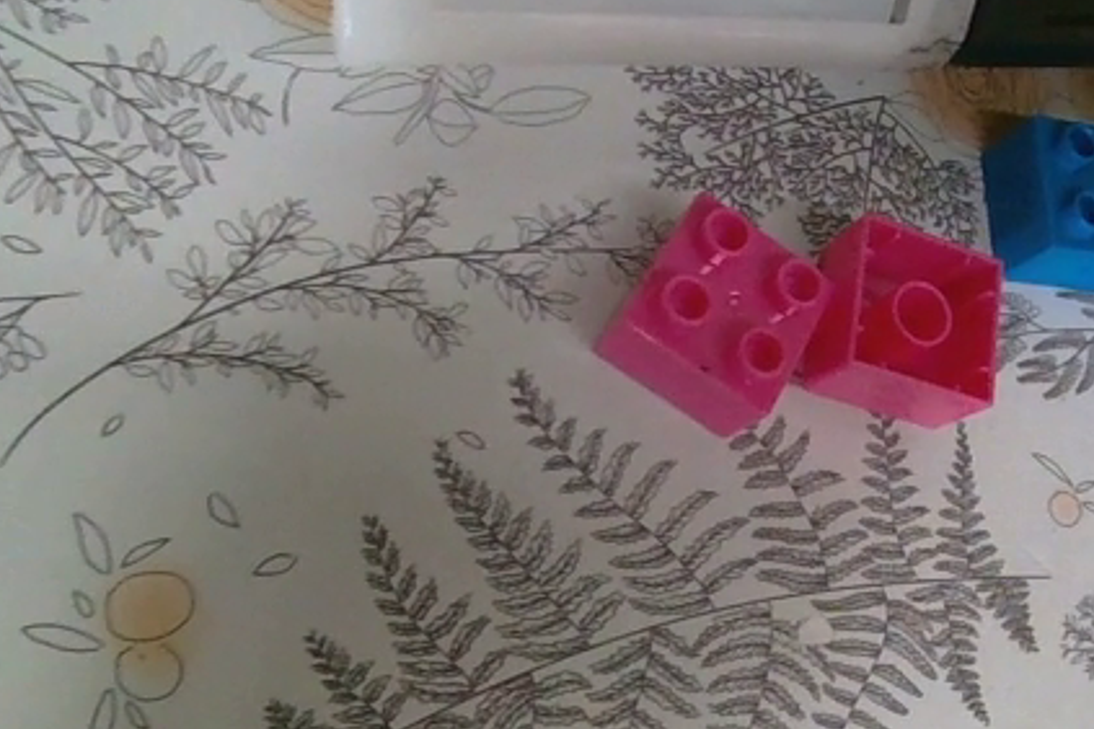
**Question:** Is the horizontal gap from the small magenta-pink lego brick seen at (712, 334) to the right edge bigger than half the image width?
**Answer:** no

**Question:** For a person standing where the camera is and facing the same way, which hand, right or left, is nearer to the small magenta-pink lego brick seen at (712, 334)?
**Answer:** right

